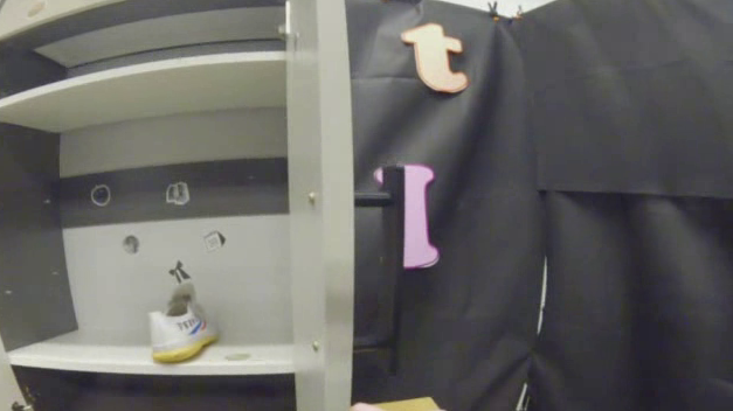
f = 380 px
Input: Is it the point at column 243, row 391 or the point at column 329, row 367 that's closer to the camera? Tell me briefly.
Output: The point at column 329, row 367 sits closer.
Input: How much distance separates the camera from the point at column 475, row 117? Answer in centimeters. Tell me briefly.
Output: About 104.0 centimetres from the camera.
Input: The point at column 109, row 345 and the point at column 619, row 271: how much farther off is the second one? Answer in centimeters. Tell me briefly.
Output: Just about 30.3 centimetres.
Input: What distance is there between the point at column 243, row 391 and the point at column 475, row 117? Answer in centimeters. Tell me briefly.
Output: ~100.1 centimetres
